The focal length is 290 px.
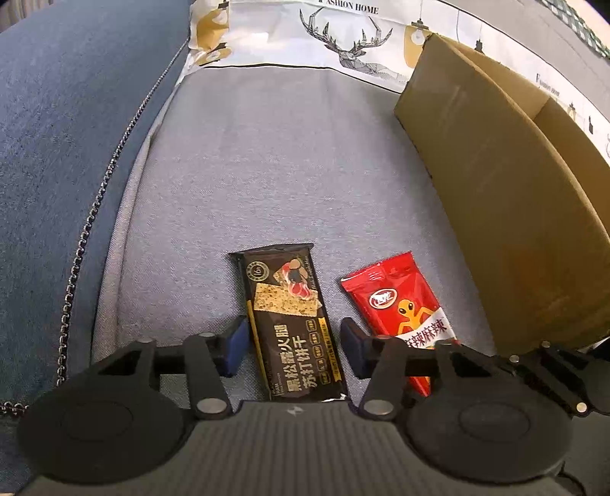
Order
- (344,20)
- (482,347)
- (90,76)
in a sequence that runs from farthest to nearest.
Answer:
(344,20) → (482,347) → (90,76)

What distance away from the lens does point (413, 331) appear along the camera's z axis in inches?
6.77

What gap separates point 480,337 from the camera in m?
0.191

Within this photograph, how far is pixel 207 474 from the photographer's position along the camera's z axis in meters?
0.039

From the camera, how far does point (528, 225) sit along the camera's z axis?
15.3cm

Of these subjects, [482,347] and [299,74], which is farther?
[299,74]

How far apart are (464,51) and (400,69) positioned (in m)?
0.218

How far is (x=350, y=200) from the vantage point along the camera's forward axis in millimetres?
233

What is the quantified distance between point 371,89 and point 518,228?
0.940 ft

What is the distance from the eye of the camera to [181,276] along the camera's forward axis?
178 mm

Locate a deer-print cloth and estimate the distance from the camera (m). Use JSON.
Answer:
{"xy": [336, 34], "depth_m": 0.408}

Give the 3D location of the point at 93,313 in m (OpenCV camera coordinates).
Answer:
(-0.130, 0.037, 0.144)

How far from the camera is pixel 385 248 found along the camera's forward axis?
214mm

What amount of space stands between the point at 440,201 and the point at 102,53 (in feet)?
1.066

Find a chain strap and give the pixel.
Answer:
(109, 171)

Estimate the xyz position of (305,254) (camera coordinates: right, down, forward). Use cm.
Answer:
(0.5, 0.0, 18.0)

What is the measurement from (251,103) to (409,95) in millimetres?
193

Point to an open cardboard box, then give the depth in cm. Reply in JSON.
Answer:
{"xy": [507, 198], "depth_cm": 17.3}

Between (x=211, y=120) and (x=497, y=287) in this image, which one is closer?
(x=497, y=287)

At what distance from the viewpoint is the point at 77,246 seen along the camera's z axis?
0.428 feet

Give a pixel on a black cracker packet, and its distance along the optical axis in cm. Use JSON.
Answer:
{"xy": [291, 324], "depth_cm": 15.4}
